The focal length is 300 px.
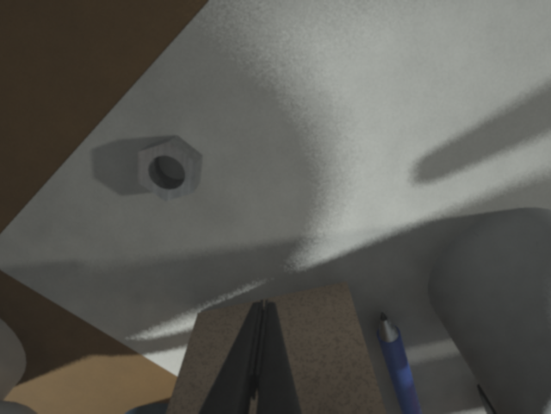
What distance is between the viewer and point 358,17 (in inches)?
3.73

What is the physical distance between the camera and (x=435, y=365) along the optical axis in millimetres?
167

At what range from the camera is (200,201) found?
0.406 feet

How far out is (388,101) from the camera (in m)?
0.105

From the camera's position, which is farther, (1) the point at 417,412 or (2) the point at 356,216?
(1) the point at 417,412

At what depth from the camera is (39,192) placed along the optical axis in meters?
0.123

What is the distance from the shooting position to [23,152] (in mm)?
116

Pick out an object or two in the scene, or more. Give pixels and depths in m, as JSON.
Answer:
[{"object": "marker", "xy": [398, 366], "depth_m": 0.150}]

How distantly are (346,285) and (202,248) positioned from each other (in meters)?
0.067

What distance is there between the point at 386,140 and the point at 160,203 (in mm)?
92

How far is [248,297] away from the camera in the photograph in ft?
0.478

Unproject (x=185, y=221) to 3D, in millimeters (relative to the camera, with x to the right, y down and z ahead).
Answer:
(-37, 6, 128)

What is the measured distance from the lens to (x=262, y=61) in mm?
101

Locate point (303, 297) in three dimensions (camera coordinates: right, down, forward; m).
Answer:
(0.013, 0.041, 0.139)

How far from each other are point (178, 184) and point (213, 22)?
2.15 inches

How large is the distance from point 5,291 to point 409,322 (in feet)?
0.630

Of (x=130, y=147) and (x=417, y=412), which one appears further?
(x=417, y=412)
